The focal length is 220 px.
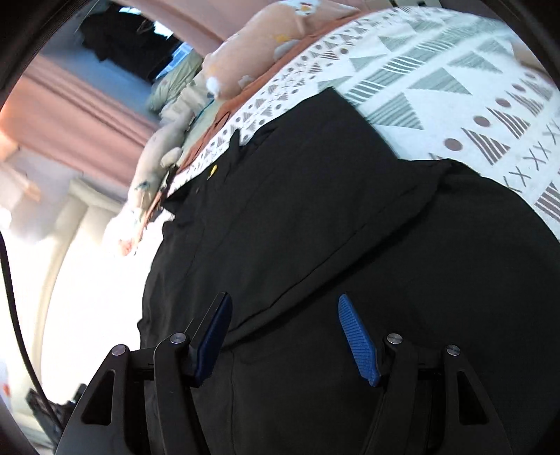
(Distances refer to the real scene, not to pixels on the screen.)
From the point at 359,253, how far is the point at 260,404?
0.438ft

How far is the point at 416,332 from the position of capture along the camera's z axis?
0.094 metres

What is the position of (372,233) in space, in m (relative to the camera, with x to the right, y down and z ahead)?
(0.057, -0.004, 0.132)

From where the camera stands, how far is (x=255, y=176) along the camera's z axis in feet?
0.860

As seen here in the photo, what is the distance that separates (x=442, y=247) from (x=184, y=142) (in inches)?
46.88

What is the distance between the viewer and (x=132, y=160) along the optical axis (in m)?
1.198

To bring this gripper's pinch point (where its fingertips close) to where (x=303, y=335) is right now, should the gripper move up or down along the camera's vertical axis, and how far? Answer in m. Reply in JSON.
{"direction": "down", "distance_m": 0.030}

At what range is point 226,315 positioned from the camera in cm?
9.9

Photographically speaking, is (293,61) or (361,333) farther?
(293,61)

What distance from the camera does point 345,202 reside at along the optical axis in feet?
0.518

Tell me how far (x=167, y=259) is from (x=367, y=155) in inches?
13.81

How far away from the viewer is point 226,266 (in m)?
0.225

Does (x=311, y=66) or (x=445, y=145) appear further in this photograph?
(x=311, y=66)

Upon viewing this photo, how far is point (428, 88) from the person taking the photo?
0.489 ft

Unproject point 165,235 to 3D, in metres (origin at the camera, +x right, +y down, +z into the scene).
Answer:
(-0.252, -0.012, 0.412)

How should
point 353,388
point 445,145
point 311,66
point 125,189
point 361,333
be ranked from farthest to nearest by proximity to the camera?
point 125,189 > point 311,66 > point 445,145 > point 353,388 > point 361,333

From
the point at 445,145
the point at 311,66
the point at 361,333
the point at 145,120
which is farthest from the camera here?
the point at 145,120

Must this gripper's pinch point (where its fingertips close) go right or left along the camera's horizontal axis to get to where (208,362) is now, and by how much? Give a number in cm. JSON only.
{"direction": "left", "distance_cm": 3.0}

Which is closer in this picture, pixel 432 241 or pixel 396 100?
pixel 432 241

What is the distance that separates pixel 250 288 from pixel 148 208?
1.031 m

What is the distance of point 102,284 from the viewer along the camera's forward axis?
0.934 meters

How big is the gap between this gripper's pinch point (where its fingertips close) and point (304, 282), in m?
0.027

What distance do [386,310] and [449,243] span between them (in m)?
0.055

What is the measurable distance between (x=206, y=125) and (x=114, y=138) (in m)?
0.886

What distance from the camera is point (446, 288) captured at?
0.300 ft

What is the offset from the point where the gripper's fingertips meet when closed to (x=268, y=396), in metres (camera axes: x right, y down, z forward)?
(-0.012, 0.079, 0.001)

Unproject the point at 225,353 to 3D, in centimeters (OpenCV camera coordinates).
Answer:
(-5.4, 10.6, 17.7)
